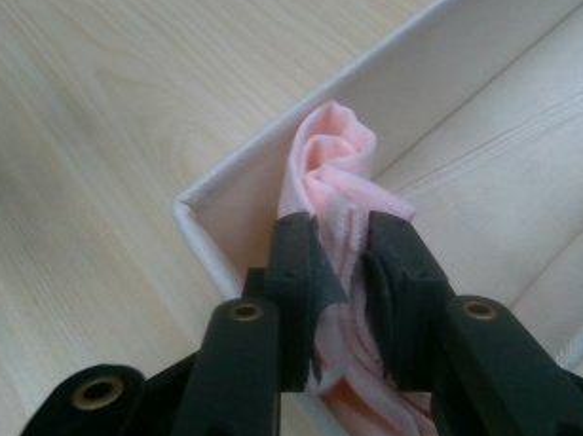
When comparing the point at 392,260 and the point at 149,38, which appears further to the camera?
the point at 149,38

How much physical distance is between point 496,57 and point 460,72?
0.108ft

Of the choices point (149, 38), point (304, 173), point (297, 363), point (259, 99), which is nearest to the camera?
point (297, 363)

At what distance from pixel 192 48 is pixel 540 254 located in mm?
244

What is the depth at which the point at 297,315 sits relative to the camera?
2.97 inches

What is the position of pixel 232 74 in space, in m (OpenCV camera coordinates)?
(-0.038, -0.093, 0.267)

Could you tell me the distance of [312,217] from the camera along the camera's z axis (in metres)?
0.100

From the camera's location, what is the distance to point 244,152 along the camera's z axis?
0.388ft

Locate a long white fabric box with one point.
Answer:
(487, 84)

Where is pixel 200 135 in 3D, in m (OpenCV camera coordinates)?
(-0.055, -0.050, 0.251)

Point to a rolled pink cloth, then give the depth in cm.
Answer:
[331,169], 10.7 cm

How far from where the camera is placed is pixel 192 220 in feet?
0.383

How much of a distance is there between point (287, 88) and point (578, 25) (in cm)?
17.1

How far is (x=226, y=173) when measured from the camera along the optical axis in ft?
0.410

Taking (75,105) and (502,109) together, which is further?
(75,105)

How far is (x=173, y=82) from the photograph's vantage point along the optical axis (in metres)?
0.271

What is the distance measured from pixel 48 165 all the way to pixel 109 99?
0.187 feet

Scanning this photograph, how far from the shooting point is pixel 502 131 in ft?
0.704

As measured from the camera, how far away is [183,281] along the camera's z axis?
216 mm
